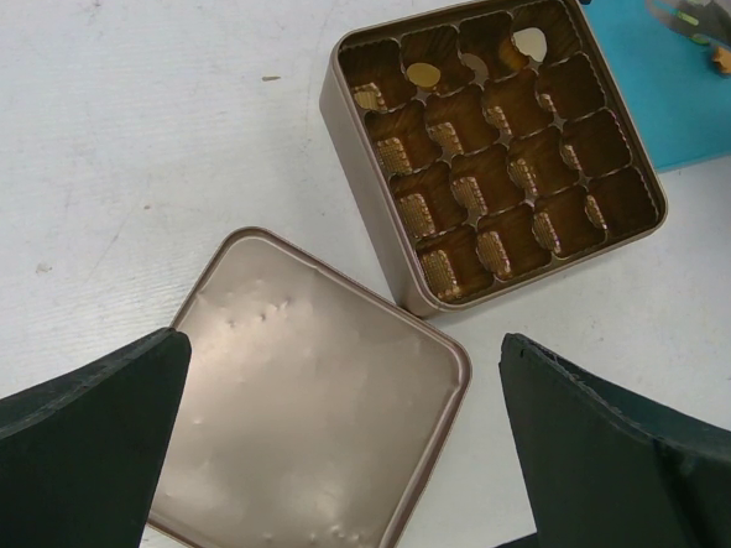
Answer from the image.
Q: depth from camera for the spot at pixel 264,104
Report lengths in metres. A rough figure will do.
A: about 0.37m
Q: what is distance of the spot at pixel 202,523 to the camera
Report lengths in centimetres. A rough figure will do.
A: about 31cm
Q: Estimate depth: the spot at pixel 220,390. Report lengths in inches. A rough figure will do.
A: about 13in
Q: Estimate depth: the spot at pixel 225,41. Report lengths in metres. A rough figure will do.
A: about 0.37m
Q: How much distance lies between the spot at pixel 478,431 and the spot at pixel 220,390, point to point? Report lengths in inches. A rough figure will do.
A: about 7in
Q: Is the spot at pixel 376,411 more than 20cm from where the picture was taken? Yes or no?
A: yes
